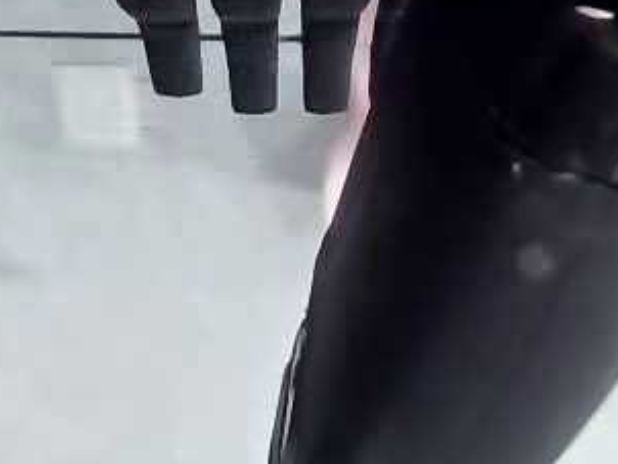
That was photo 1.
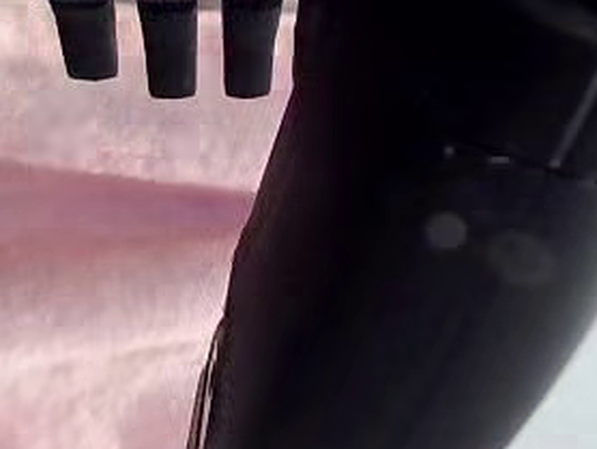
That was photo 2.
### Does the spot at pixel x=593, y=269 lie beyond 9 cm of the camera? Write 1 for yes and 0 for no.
0

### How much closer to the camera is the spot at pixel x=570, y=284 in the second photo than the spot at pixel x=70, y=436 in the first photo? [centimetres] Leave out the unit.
85.0

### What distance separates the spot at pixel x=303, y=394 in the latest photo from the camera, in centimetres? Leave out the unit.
6.2

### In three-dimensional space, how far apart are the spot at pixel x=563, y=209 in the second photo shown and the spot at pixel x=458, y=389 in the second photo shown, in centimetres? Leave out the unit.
1.9

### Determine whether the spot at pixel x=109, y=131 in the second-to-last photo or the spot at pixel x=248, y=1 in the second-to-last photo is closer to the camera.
spot at pixel x=248, y=1 in the second-to-last photo

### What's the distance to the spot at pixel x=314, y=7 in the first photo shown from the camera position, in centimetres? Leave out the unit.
13.1

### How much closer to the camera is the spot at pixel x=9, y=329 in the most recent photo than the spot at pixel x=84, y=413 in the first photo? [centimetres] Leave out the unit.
63.3

